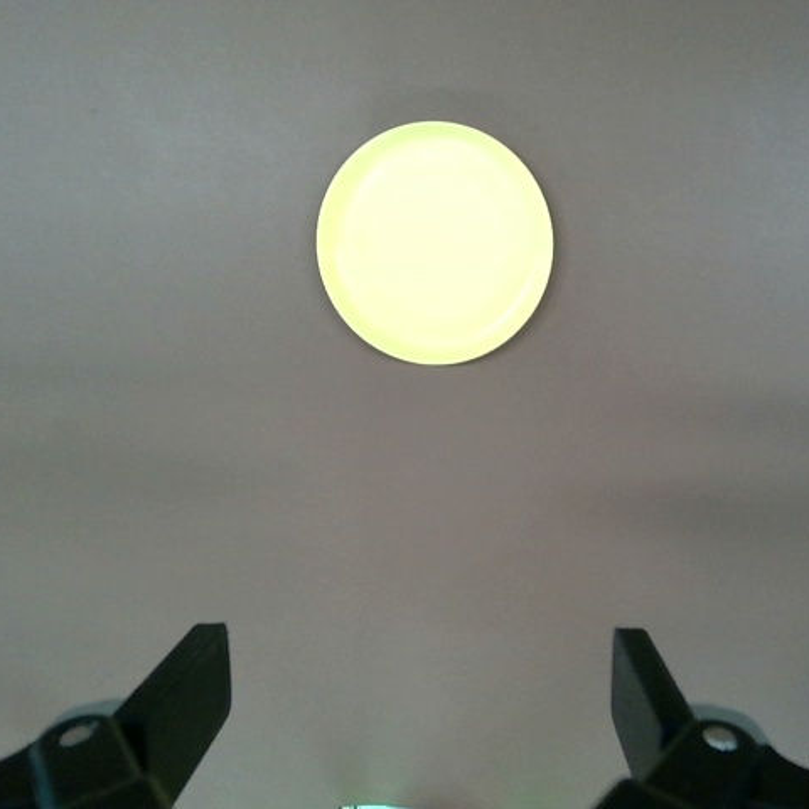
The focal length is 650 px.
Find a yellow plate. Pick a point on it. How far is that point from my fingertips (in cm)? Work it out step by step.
Where the fingertips would meet: pixel (428, 644), depth ≈ 16.4 cm
Yellow plate: pixel (435, 228), depth ≈ 51.8 cm
Ahead = object depth - fingertip depth = 51.8 - 16.4 = 35.4 cm
Right of the fingertips ≈ -1.7 cm
Down from the fingertips ≈ -20.2 cm
Distance = sqrt(ahead^2 + right^2 + down^2) = sqrt(35.4^2 + (-1.7)^2 + (-20.2)^2) = 40.8 cm
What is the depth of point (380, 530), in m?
0.58
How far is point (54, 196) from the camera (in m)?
0.53
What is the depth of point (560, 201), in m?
0.51
